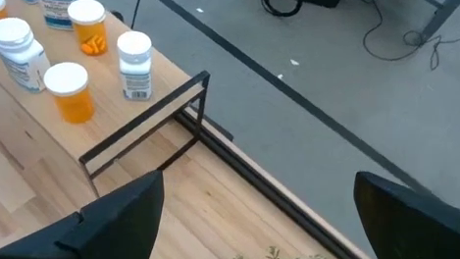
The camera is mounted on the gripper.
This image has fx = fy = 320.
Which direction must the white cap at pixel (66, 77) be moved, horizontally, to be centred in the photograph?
Right.
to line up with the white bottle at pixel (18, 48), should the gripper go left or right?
Left.
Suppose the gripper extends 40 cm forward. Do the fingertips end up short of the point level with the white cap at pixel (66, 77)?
No.
